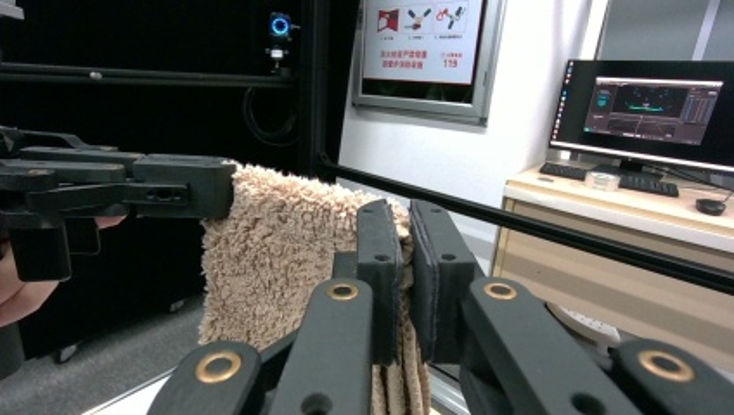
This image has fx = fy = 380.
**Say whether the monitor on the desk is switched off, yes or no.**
No, its screen is on.

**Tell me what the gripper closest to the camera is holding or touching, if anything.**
It is gripping a fluffy tan cloth between its jaws.

**Range to the cloth at pixel [286, 251], in m?**
0.165

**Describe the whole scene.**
Two black grippers hold a fluffy tan cloth between them in an indoor workspace, and part of a hand is visible at the left edge. On the right, a monitor, keyboard and mouse sit on a light wooden desk. A framed sign with red text and pictures hangs on the white wall behind, and a dark backdrop with a blue-lit camera-like device is on the left.

